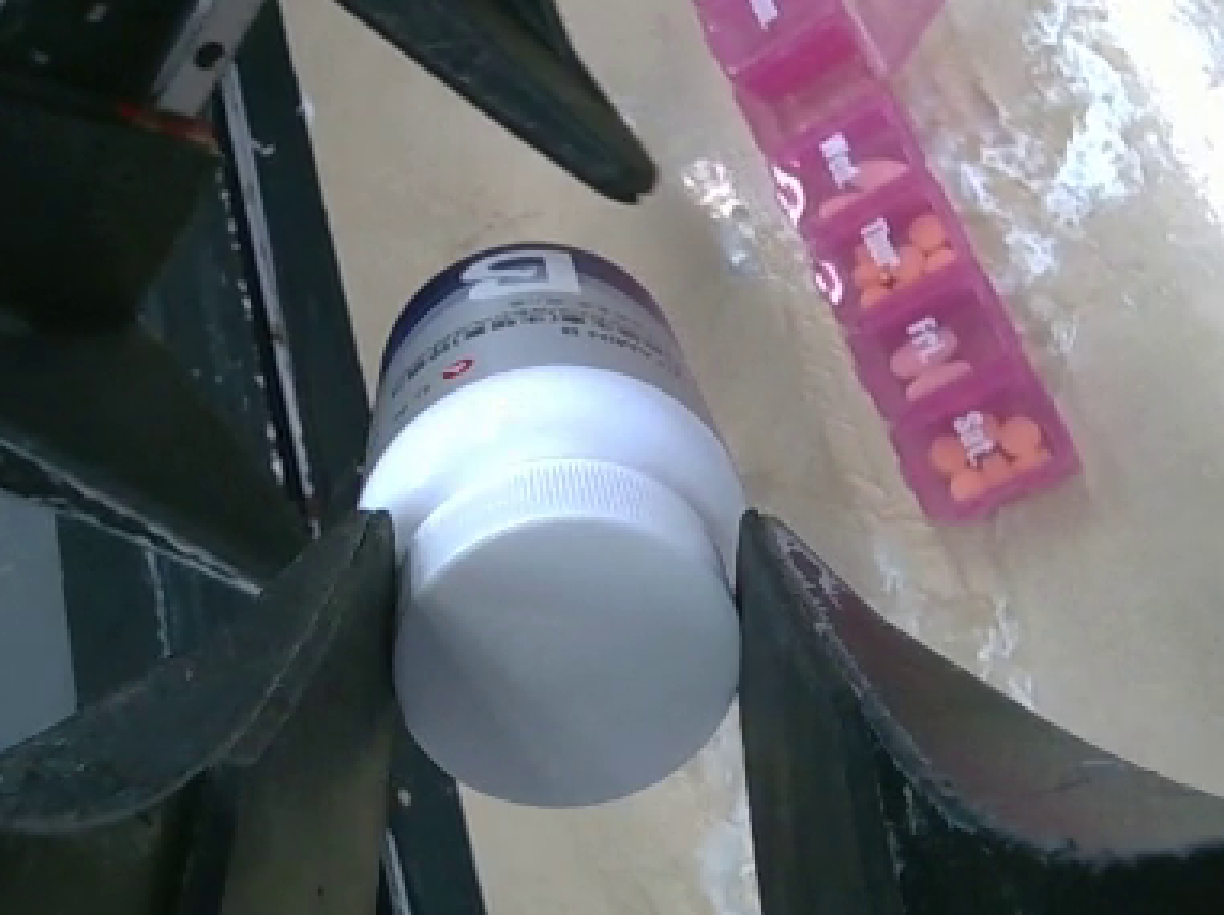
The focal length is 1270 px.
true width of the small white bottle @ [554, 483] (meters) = 0.04
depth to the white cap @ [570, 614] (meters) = 0.13
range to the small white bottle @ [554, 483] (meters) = 0.13
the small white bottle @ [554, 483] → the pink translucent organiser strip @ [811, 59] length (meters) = 0.26
